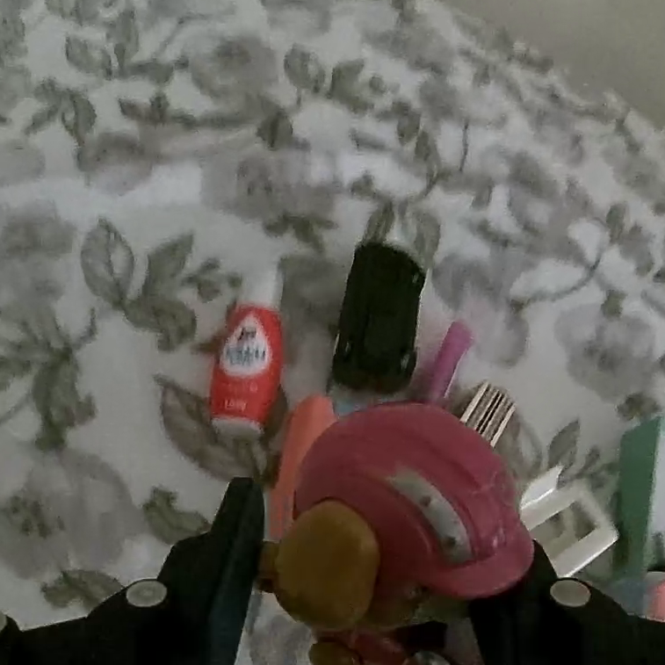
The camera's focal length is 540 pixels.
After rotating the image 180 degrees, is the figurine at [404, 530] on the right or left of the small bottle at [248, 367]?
Left.
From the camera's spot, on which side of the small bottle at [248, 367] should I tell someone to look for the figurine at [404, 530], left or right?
Right.
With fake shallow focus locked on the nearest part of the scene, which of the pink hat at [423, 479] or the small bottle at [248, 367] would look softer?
The small bottle.
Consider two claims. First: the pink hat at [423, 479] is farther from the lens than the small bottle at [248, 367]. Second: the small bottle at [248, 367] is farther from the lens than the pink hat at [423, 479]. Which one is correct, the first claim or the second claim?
The second claim.
